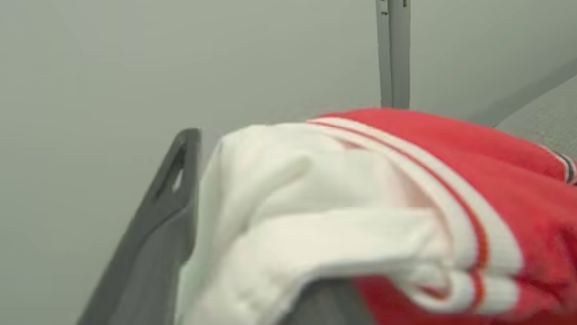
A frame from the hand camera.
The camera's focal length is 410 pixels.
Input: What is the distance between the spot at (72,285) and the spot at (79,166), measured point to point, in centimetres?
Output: 23.3 centimetres.
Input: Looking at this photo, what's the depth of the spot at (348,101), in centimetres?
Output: 83.2 centimetres.
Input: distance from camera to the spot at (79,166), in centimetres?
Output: 59.2 centimetres.
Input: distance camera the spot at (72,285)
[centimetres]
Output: 67.1 centimetres.
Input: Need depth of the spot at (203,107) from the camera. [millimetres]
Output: 667 millimetres.
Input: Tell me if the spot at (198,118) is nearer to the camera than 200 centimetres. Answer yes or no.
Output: Yes.
